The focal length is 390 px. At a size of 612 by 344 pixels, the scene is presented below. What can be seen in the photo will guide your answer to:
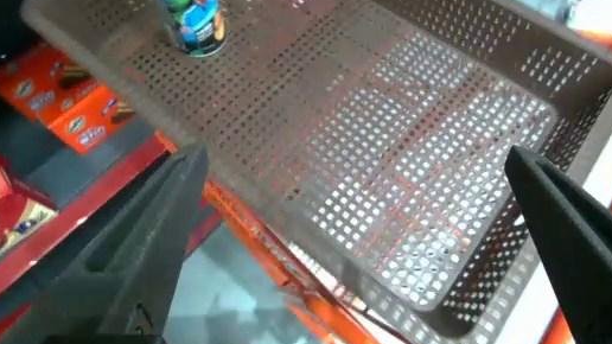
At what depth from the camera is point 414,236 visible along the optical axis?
38.5 cm

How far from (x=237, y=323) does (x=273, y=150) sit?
0.789 m

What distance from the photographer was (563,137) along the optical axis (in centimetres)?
38.3

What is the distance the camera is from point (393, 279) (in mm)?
366

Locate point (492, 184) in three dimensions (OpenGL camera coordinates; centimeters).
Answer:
(20.1, -1.3, -40.3)

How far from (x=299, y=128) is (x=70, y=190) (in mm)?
473

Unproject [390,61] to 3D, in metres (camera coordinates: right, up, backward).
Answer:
(0.108, 0.139, -0.478)

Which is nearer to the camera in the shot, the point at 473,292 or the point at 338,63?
the point at 473,292

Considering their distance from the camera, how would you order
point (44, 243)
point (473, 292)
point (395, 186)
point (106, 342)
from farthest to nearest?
point (44, 243), point (395, 186), point (473, 292), point (106, 342)

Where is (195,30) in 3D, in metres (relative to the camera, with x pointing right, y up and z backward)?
(-0.125, 0.163, -0.453)

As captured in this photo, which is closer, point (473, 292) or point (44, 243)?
point (473, 292)

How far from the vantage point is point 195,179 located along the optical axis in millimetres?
111

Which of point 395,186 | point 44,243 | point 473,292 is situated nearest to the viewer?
point 473,292

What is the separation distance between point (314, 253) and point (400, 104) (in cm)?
22.3

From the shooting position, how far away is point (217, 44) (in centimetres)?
48.4

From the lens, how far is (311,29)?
501 mm

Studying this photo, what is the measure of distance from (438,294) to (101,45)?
452mm

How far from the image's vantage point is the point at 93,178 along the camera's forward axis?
70.2cm

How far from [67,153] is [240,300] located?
0.595 metres

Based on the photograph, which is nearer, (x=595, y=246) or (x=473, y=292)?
(x=595, y=246)

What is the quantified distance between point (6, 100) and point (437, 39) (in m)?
0.707

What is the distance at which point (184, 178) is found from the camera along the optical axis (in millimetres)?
104

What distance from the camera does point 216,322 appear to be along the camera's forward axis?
108.0cm
